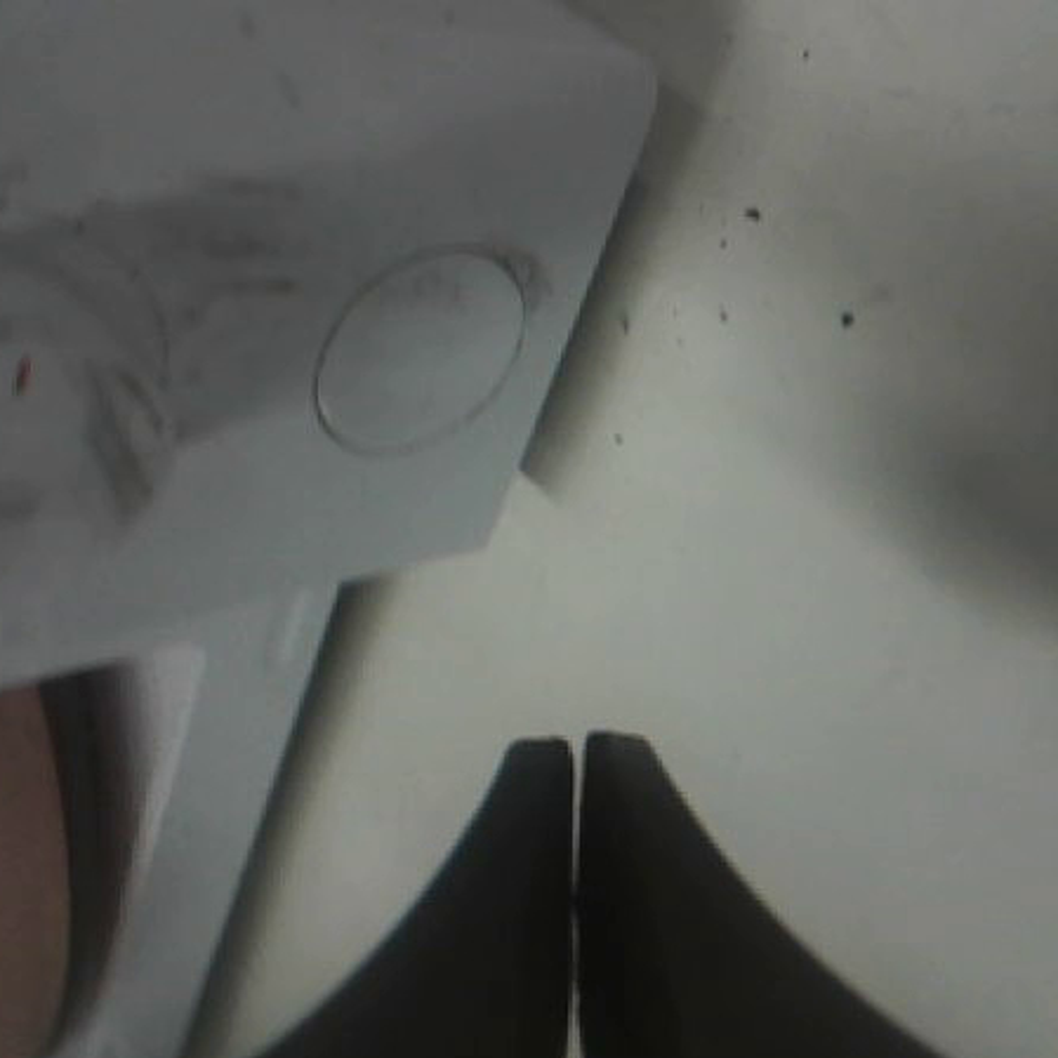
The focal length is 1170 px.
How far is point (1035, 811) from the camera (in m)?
0.162
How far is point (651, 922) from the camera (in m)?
0.082
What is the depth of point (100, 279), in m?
0.129
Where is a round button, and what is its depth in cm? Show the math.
Pixel: (422, 347)
Opposite edges: (355, 449), (485, 255)
Apparent span = √((485 − 355)² + (449 − 255)²) = 234 px
Actual span ≈ 3.4 cm
Depth = focal length × actual span ÷ apparent span = 1170 × 3.4 ÷ 234 = 17.0 cm
